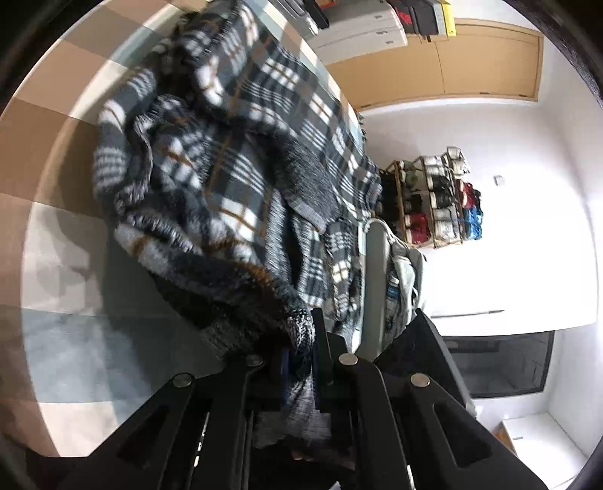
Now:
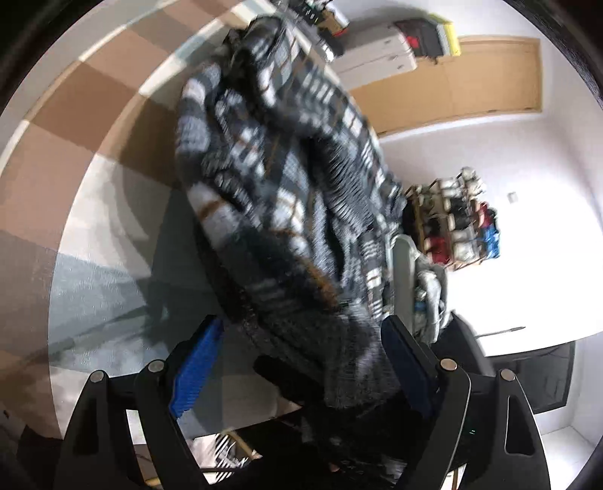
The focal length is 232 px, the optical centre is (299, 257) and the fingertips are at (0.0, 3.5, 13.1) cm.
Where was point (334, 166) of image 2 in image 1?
[293, 164]
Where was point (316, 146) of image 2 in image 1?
[273, 141]
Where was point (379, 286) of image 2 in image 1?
[346, 279]
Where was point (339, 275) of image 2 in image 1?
[295, 277]
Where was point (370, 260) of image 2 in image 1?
[337, 252]
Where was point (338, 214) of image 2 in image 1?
[298, 212]
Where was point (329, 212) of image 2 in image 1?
[288, 210]
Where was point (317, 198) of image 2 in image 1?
[275, 196]
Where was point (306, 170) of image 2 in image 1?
[263, 167]
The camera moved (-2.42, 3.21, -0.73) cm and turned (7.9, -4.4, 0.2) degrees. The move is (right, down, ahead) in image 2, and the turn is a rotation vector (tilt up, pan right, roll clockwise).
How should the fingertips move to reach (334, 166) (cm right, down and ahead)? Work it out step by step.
Same point in image 1: (293, 164)
Lens distortion: small
With the camera's turn undone = (293, 164) rotated by (-7.9, 4.4, -0.2) degrees = (310, 199)
Parallax in y = 199 - 166 = 33 px
Pixels from centre = 199 - 257 = -58 px
Depth = (focal length · move down - pixels from centre · move ahead) / parallax = (232 · 3.21 - (-58) · (-0.73)) / 33 = (744.72 - 42.34) / 33 = 702.38 / 33 = 21.3 cm
Right of the camera ≈ 3.4 cm
Down from the camera ≈ -8.9 cm
Offset = (right, down, depth) - fingertips = (3.4, -8.9, 21.3) - (0.0, 3.5, 13.1) = (3.4, -12.4, 8.2) cm
Between the fingers? no
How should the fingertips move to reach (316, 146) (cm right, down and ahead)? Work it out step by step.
Same point in image 1: (273, 141)
Lens distortion: small
With the camera's turn undone = (273, 141) rotated by (-7.9, 4.4, -0.2) degrees = (292, 179)
Parallax in y = 179 - 146 = 33 px
Pixels from centre = 179 - 257 = -78 px
Depth = (focal length · move down - pixels from centre · move ahead) / parallax = (232 · 3.21 - (-78) · (-0.73)) / 33 = (744.72 - 56.94) / 33 = 687.78 / 33 = 20.8 cm
Right of the camera ≈ 1.6 cm
Down from the camera ≈ -10.9 cm
Offset = (right, down, depth) - fingertips = (1.6, -10.9, 20.8) - (0.0, 3.5, 13.1) = (1.6, -14.4, 7.7) cm
Between the fingers? no
